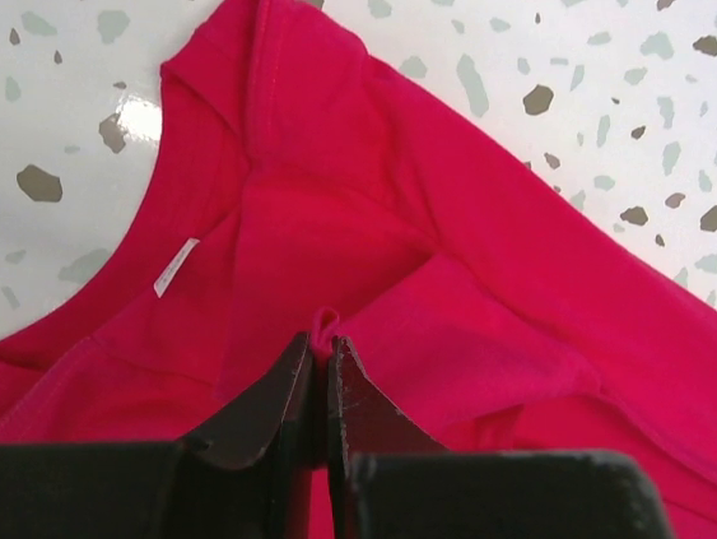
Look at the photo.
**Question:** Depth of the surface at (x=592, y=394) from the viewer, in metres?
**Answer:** Approximately 0.284 metres.

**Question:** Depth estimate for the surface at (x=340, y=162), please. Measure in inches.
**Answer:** Close to 9.1 inches.

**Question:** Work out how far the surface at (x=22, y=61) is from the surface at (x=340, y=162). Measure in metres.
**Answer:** Close to 0.142 metres.

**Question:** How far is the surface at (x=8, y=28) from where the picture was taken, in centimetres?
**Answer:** The depth is 20.1 centimetres.

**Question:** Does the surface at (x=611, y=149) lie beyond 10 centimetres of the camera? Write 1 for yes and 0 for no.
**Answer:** 1

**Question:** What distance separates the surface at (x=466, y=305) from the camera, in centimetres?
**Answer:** Approximately 25.9 centimetres.

